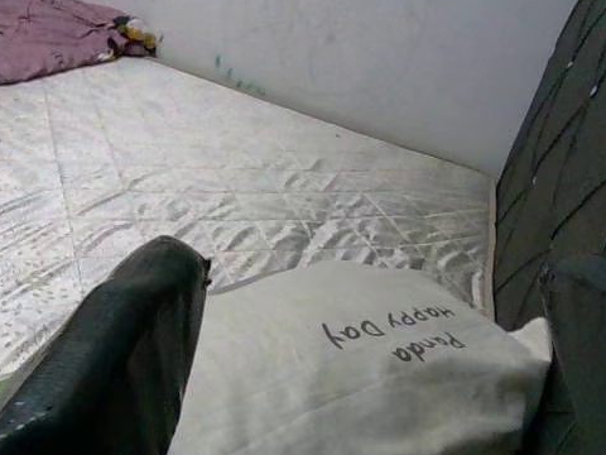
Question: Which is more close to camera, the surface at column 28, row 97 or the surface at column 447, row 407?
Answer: the surface at column 447, row 407

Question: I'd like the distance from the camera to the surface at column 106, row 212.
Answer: 0.811m

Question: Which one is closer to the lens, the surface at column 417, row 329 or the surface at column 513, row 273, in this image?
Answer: the surface at column 417, row 329

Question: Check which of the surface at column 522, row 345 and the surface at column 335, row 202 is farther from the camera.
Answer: the surface at column 335, row 202

